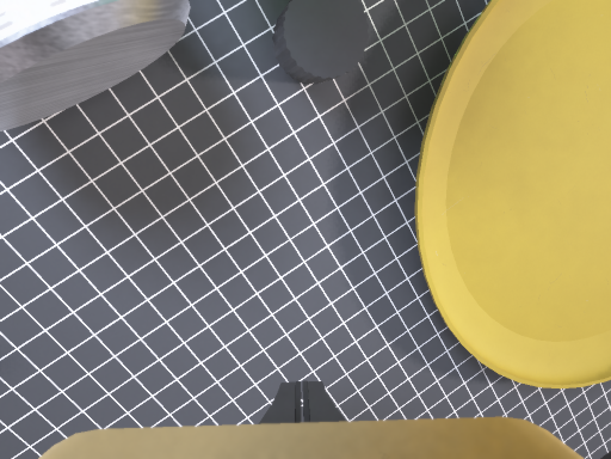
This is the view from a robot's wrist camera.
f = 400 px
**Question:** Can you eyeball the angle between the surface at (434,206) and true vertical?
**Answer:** 73 degrees

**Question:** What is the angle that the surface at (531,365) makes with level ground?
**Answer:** 27 degrees

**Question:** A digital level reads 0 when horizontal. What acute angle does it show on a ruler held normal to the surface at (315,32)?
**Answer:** 90 degrees

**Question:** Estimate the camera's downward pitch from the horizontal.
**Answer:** 70 degrees

